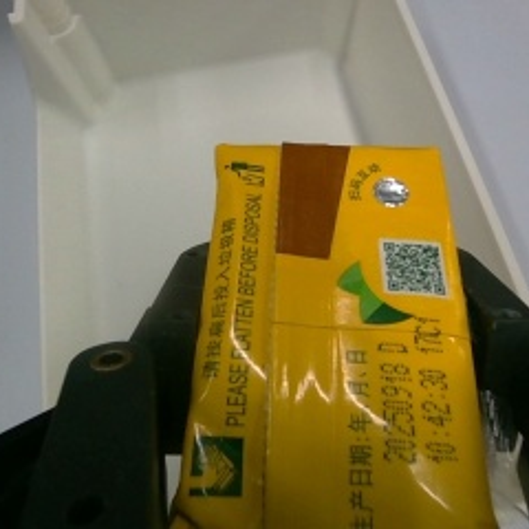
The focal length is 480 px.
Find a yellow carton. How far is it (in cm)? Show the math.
Location: (329, 331)
Endpoints: (199, 336), (470, 336)
Span in pixels = 470 - 199 = 271 px
Real span ≈ 4.3 cm
Depth = focal length · real span / span in pixels = 480 · 4.3 / 271 = 7.6 cm
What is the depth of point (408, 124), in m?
0.250
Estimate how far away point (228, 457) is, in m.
0.067
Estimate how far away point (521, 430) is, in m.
0.078
